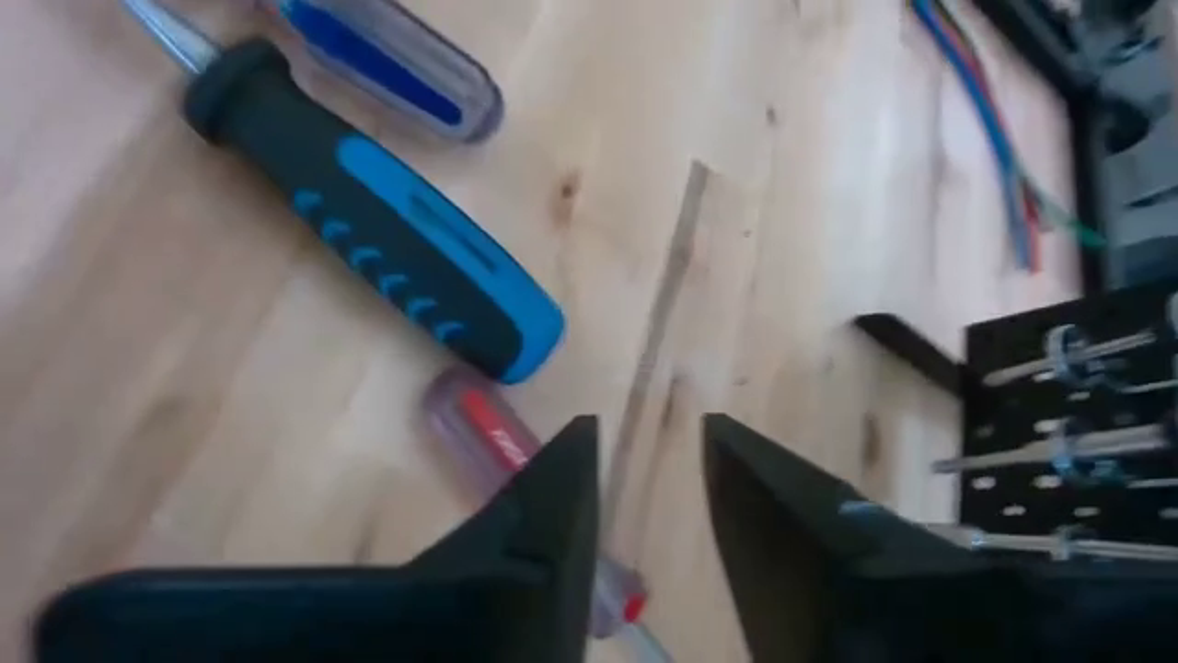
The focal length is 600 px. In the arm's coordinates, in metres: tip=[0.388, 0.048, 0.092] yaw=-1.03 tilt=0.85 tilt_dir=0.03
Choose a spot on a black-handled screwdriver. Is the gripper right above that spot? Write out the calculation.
Black-handled screwdriver: at (402, 236)
Spot straight below the gripper: (479, 484)
Gap right in the image ≈ -0.038 m
Gap up in the image ≈ 0.061 m
Image right, in the arm's axes = (cos(yaw), sin(yaw)) = (cos(-1.03), sin(-1.03)) = (0.515, -0.857)
Image up, in the arm's axes = (-sin(yaw), cos(yaw)) = (0.857, 0.515)
Move = gap right · image right + gap up · image up = -0.038 · (0.515, -0.857) + 0.061 · (0.857, 0.515) = (0.033, 0.064) m
New position = tip + move = (0.388, 0.048) + (0.033, 0.064) = (0.421, 0.112) m
Distance to move = √(0.033² + 0.064²) = 0.072 m
Lined up (within 0.02 m)? 0.072 ≥ 0.02, so no
